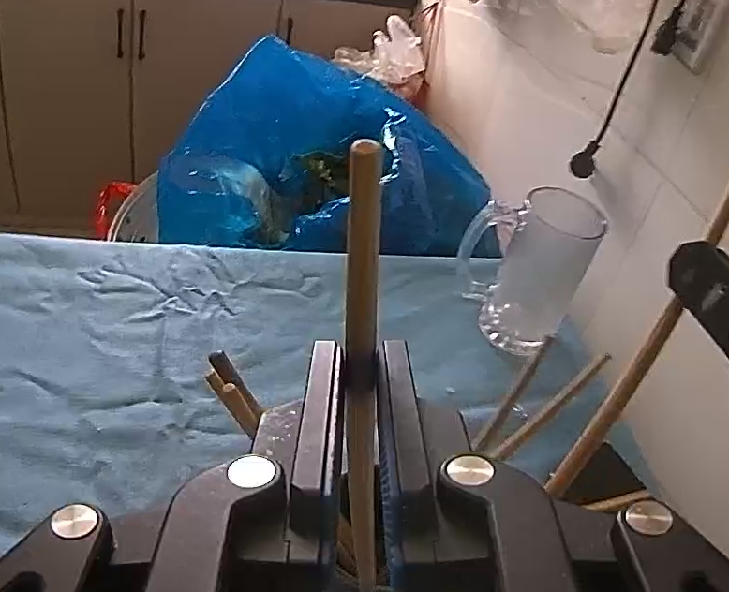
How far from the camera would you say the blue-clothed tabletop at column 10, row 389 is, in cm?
40.6
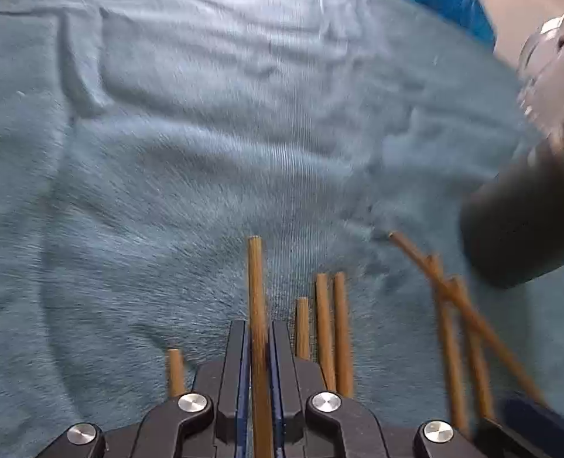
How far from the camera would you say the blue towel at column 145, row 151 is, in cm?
16.7
